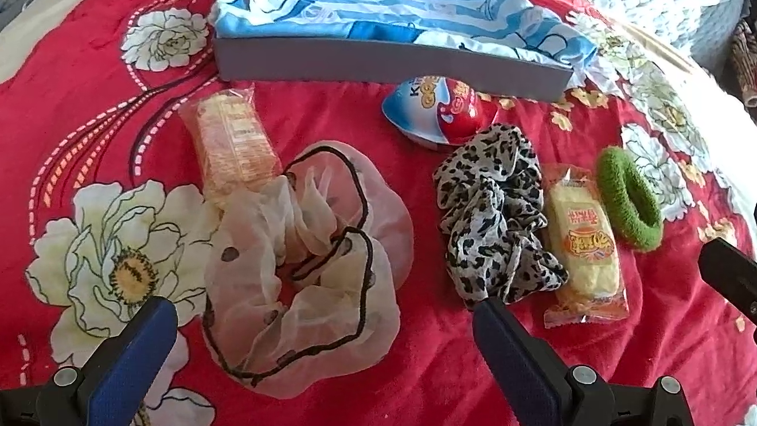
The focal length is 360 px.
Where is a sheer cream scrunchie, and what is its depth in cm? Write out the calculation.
Position in the image: (309, 262)
Endpoints: (212, 253), (400, 287)
Size in pixels = sqrt((400 - 212)^2 + (287 - 253)^2) = 191 px
True size: about 8.0 cm
Distance from the camera = focal length * true size / size in pixels = 360 * 8.0 / 191 = 15.1 cm
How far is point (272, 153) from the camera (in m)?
0.20
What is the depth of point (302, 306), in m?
0.14
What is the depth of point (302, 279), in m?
0.16
